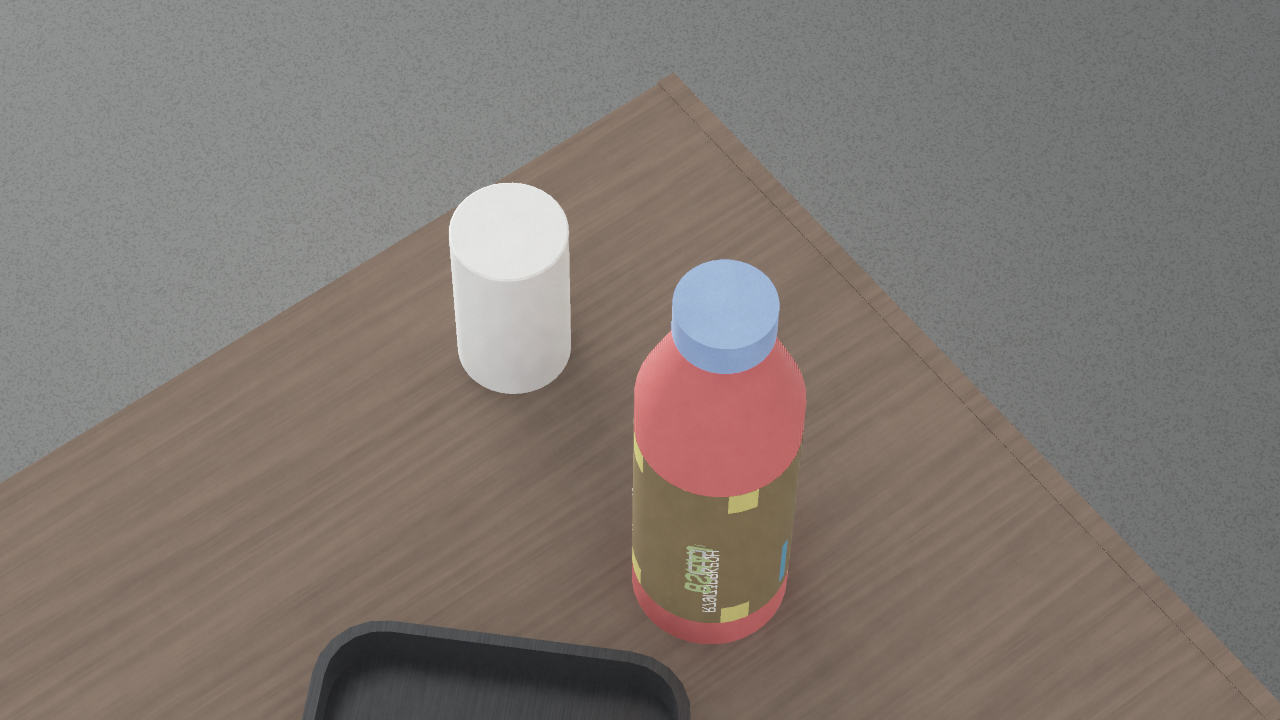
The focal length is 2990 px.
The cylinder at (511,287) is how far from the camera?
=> ~95.3 centimetres
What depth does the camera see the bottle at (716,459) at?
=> ~86.2 centimetres
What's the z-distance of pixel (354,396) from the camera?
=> ~100.8 centimetres
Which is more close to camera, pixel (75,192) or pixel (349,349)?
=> Pixel (349,349)
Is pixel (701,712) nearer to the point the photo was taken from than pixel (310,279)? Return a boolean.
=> True
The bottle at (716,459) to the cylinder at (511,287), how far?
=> ~12.2 centimetres
